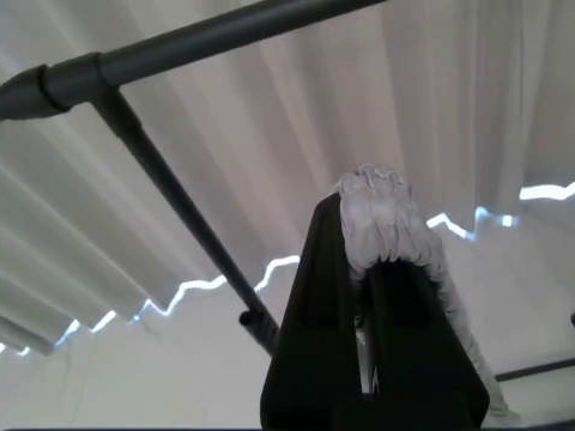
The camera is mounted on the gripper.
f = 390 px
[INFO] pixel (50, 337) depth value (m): 1.64
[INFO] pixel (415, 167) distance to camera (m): 1.25
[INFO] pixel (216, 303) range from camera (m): 1.53
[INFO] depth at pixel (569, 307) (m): 1.10
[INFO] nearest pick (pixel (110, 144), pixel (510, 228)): pixel (110, 144)
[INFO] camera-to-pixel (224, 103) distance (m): 1.06
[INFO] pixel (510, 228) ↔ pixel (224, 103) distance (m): 1.07
